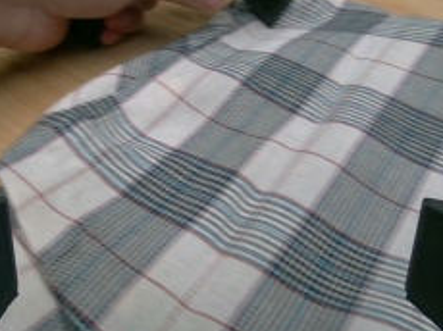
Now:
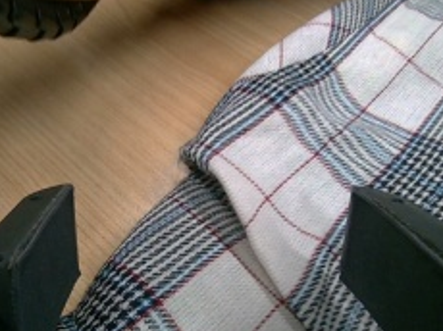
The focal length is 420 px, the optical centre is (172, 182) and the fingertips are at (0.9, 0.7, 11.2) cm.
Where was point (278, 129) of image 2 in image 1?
[61, 150]
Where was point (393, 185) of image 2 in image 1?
[147, 184]
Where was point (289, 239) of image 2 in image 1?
[52, 222]
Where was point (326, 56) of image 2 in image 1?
[113, 97]
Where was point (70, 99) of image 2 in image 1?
out of view
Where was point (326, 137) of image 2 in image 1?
[100, 154]
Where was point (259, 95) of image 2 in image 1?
[52, 125]
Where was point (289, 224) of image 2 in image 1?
[55, 212]
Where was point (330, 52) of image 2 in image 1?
[116, 94]
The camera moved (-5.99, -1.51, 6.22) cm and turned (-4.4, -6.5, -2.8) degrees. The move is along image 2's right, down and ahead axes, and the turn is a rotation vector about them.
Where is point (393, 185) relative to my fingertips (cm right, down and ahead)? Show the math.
Match in image 1: (147, 184)
Lens distortion: small
With the camera's turn undone = (147, 184) rotated by (4.4, 6.5, 2.8) degrees = (195, 152)
Parallax in x = 195 − 393 = -198 px
Pixels from centre = 195 − 172 = 23 px
Depth = (focal length × move right − pixels from centre × move ahead) / parallax = (420 × (-5.99) − 23 × 6.22) / (-198) = (-2515.8 − 143.06) / (-198) = -2658.86 / (-198) = 13.4 cm
Right of the camera = (x − centre x) × depth / focal length = (393 − 172) × 13.4 / 420 = 7.1 cm
Down from the camera = (y − centre y) × depth / focal length = (185 − 182) × 13.4 / 420 = 0.1 cm
From the fingertips = (right, down, depth) − fingertips = (7.1, 0.1, 13.4) − (0.9, 0.7, 11.2) = (6.2, -0.6, 2.2) cm
Between the fingers? no
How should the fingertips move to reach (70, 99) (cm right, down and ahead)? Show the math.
Match in image 1: out of view, so can't triangulate
Depth by eye ≈ 16.1 cm
Right of the camera = (x − centre x) × depth / focal length = (70 − 172) × 16.1 / 420 = -3.9 cm
Down from the camera = (y − centre y) × depth / focal length = (99 − 182) × 16.1 / 420 = -3.2 cm
From the fingertips = (right, down, depth) − fingertips = (-3.9, -3.2, 16.1) − (0.9, 0.7, 11.2) = (-4.8, -3.9, 4.9) cm
Between the fingers? no
